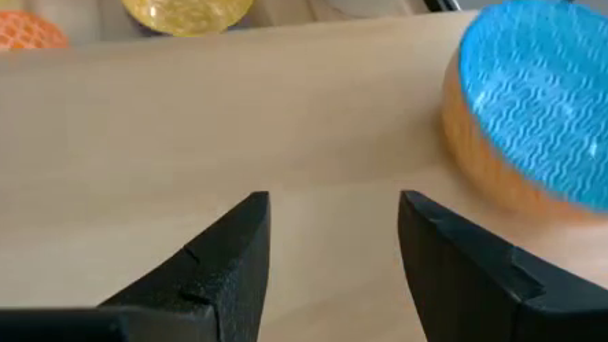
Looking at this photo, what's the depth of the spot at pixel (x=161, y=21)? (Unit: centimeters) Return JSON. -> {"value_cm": 42.1}
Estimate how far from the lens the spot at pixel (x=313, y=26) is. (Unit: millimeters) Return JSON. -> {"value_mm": 273}
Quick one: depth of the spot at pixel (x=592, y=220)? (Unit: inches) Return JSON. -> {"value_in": 7.9}
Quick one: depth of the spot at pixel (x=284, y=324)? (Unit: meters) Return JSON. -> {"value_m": 0.199}
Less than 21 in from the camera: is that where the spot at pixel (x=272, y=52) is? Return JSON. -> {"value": true}
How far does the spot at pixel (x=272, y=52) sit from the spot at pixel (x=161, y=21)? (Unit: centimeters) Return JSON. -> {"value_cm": 21.4}
